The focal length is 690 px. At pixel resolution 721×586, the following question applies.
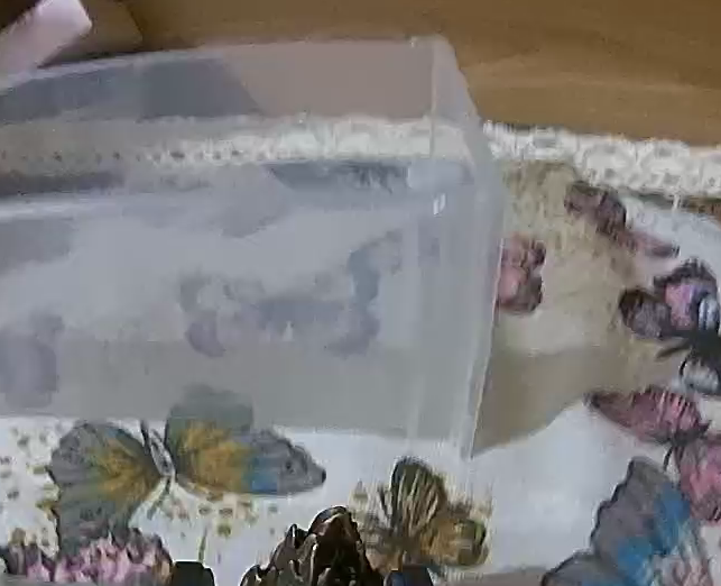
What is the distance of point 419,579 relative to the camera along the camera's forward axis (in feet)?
0.352

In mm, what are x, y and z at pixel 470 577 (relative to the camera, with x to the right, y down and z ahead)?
(27, 65, 150)

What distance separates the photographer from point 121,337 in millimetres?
177

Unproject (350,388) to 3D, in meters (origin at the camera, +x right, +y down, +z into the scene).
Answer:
(-0.003, 0.025, 0.181)

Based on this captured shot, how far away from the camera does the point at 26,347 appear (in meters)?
0.181

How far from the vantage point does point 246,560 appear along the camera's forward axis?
0.153 metres

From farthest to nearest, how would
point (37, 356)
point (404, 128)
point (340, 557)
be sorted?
point (404, 128), point (37, 356), point (340, 557)

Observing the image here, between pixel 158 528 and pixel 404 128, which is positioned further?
pixel 404 128

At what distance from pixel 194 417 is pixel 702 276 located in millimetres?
205

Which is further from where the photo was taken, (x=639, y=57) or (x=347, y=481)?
(x=639, y=57)

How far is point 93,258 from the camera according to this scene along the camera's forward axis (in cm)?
16.3

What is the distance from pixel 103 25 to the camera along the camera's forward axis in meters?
0.360

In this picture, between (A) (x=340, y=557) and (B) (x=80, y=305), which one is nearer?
(A) (x=340, y=557)

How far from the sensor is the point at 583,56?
1.307ft

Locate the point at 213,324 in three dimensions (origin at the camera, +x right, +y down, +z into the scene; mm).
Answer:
(-37, 8, 173)

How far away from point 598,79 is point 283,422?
12.72 inches

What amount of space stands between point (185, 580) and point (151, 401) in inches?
3.66

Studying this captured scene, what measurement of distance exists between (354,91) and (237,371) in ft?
0.524

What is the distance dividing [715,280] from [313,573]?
0.222 m

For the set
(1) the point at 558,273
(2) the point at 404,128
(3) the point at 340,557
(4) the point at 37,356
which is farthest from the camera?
(2) the point at 404,128

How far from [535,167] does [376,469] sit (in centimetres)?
22.1

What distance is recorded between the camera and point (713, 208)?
0.317 meters

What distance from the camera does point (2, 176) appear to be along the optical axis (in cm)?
34.7
